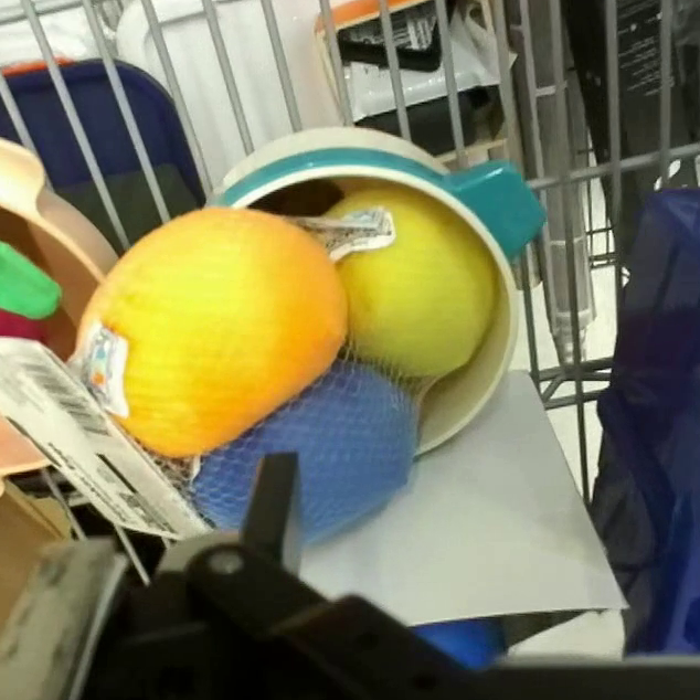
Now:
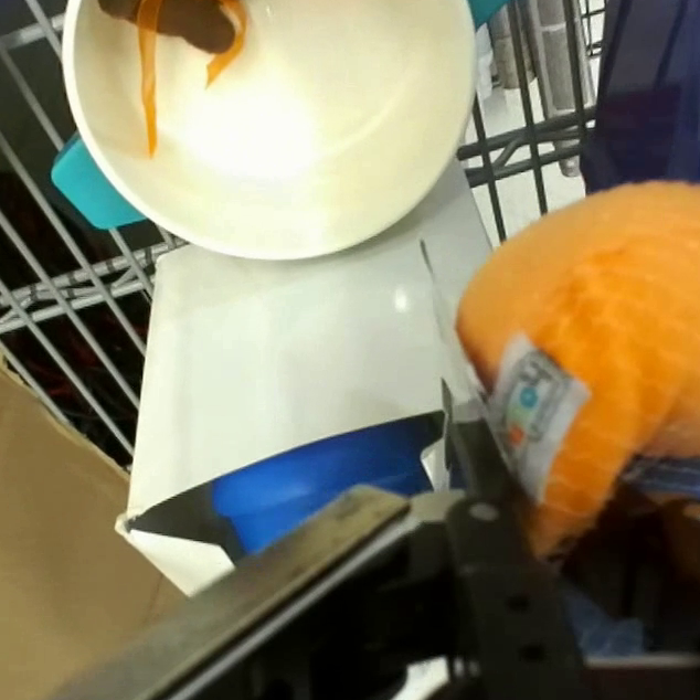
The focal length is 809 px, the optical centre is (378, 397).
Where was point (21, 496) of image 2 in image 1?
hidden
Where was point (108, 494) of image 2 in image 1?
hidden
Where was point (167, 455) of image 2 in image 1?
hidden
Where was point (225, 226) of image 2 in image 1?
hidden
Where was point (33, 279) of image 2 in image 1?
hidden
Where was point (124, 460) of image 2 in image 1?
hidden
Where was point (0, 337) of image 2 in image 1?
[71, 510]
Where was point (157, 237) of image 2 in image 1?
hidden
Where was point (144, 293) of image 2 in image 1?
hidden
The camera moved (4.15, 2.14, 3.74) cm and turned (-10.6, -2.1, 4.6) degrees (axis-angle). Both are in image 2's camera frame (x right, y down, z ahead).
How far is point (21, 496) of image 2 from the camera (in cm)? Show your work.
In image 1: hidden, so can't triangulate
Depth by eye ~ 39.1 cm
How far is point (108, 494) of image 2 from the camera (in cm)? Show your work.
In image 1: hidden, so can't triangulate
Depth by eye ~ 44.7 cm
